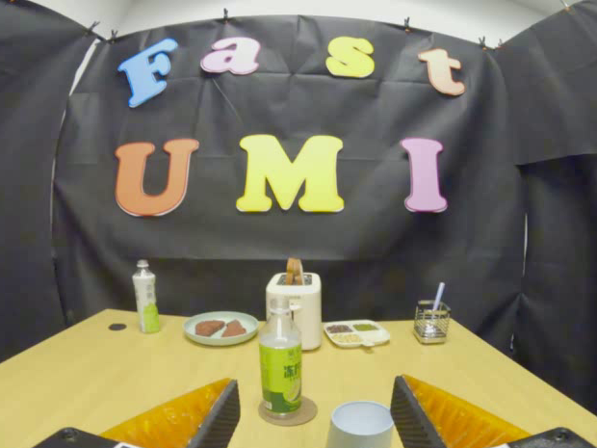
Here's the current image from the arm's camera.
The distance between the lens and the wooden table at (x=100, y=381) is 409 millimetres.
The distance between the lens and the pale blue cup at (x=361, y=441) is 230 millimetres.
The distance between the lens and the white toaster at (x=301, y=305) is 652 millimetres.
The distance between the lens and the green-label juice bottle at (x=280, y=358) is 382 millimetres.
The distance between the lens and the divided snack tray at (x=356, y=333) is 732 millimetres.
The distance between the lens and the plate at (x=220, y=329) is 787 millimetres.
